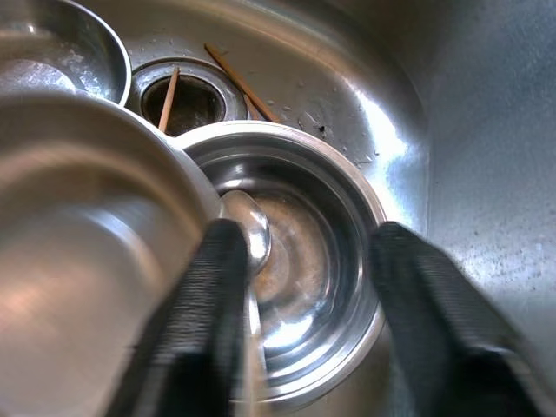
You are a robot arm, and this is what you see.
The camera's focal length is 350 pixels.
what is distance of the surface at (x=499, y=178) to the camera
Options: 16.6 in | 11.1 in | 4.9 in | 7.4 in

7.4 in

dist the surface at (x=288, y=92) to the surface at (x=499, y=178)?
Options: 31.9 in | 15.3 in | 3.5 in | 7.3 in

7.3 in

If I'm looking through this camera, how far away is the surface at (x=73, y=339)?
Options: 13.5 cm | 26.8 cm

13.5 cm

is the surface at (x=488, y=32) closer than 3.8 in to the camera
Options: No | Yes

No

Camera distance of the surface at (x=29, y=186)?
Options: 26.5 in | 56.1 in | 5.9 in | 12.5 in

5.9 in

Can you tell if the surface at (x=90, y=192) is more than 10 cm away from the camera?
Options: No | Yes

Yes

